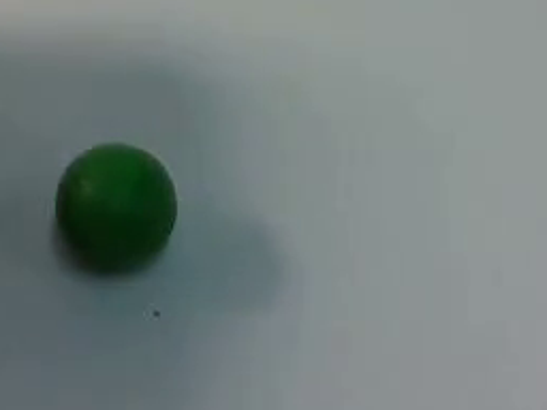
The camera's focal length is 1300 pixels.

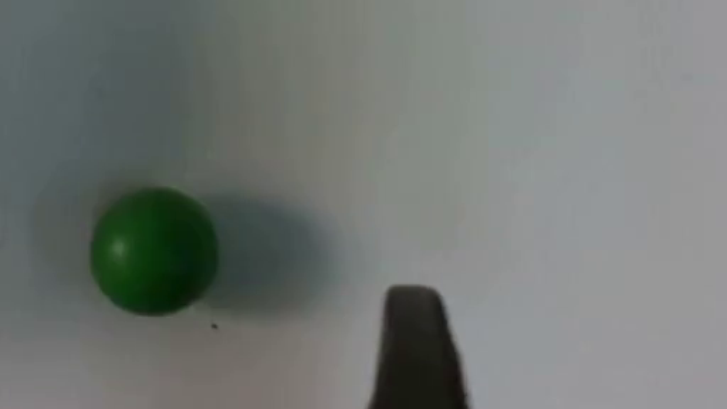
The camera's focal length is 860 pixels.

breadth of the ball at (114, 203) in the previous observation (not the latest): 43 mm
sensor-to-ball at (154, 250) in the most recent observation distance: 285 mm
